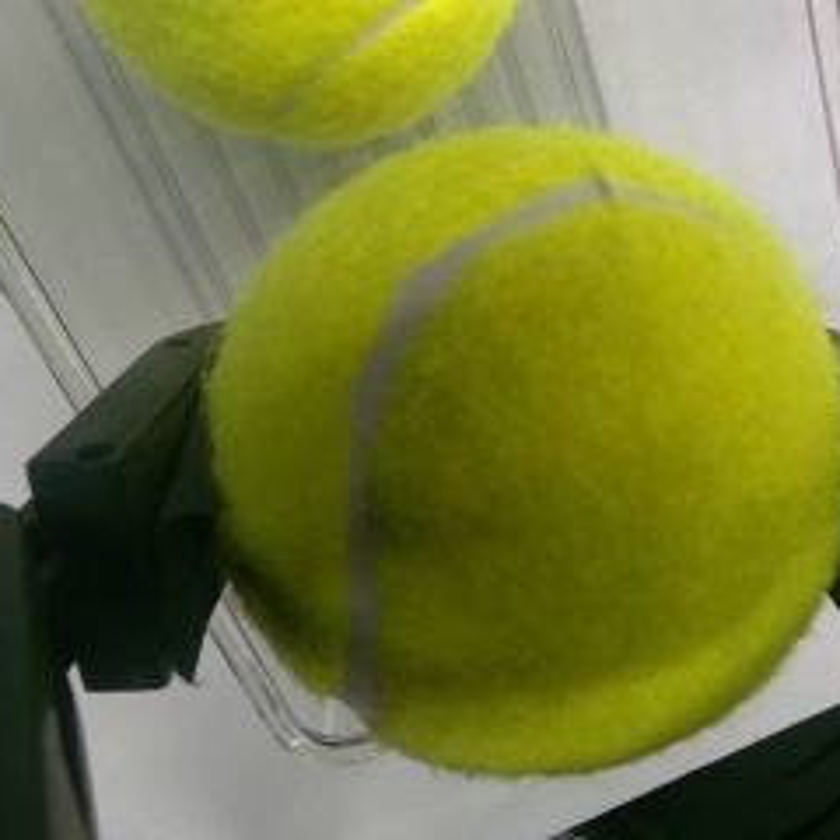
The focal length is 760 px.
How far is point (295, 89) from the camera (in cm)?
9.5
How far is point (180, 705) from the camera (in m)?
0.184
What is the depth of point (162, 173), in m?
0.146
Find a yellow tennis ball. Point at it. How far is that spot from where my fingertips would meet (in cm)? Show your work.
Where the fingertips would meet: pixel (509, 387), depth ≈ 10.8 cm
Yellow tennis ball: pixel (523, 393), depth ≈ 5.2 cm
Forward = object depth - fingertip depth = 5.2 - 10.8 = -5.6 cm
Right of the fingertips ≈ -0.2 cm
Down from the fingertips ≈ 0.3 cm
Distance = sqrt(forward^2 + right^2 + down^2) = sqrt((-5.6)^2 + (-0.2)^2 + 0.3^2) = 5.6 cm
